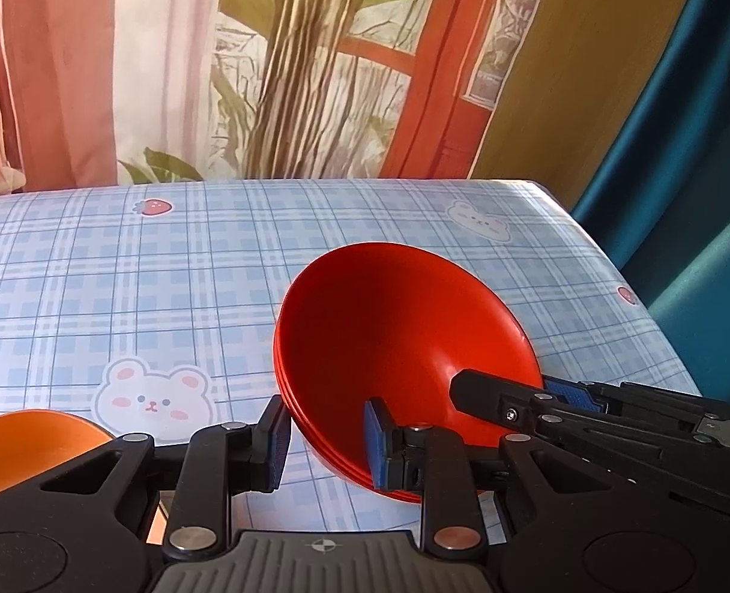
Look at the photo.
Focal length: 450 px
The surface at (344, 103) lies at a distance from the surface at (45, 175) of about 31.8 cm.
The surface at (460, 207) lies at a distance from the surface at (593, 293) of about 14.8 cm.
The surface at (552, 202) lies at a distance from the surface at (558, 3) of about 22.5 cm.
In this image, the depth of the surface at (588, 74) is roughly 43.3 cm.
The distance from the camera to the surface at (344, 103) is 39.9 cm.
Measured from the camera, the farther of the surface at (552, 202) and the surface at (460, 207) is the surface at (552, 202).
The camera is separated from the surface at (593, 293) by 37.2 cm.
Seen from the camera, the surface at (45, 175) lies at a depth of 36.7 cm.
